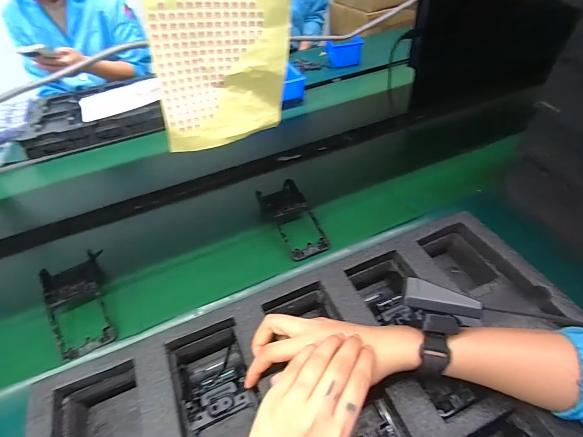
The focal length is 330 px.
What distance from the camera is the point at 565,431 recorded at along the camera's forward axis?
0.303 meters

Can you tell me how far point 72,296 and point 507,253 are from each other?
2.061 feet

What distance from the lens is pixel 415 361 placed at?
307mm

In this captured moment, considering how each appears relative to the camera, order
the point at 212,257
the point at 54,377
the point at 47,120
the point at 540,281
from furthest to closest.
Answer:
the point at 47,120 > the point at 212,257 > the point at 540,281 > the point at 54,377

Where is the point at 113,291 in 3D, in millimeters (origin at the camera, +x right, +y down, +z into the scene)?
(-280, 115, 524)

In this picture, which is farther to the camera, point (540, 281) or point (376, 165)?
point (376, 165)

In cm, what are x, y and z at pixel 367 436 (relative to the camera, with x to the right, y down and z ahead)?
(7.6, 21.6, 33.0)

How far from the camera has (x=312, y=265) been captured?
523mm

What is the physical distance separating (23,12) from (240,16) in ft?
4.428

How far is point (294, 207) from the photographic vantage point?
613mm

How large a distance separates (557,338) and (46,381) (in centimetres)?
51.4

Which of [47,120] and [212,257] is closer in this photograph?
[212,257]

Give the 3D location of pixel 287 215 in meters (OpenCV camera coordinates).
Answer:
(-0.007, -0.006, 0.614)

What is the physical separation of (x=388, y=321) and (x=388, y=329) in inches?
3.21

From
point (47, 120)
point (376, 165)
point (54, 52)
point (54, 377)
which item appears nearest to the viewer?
point (54, 377)

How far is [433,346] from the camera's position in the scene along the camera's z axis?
12.16 inches

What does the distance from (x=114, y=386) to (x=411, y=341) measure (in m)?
0.335

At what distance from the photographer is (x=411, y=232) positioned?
18.70 inches

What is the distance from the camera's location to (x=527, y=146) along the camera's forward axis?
60.8 centimetres

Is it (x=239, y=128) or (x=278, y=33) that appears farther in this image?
(x=239, y=128)

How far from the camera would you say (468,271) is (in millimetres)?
489

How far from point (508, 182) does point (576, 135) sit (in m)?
0.239

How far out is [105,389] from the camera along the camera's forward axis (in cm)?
38.2
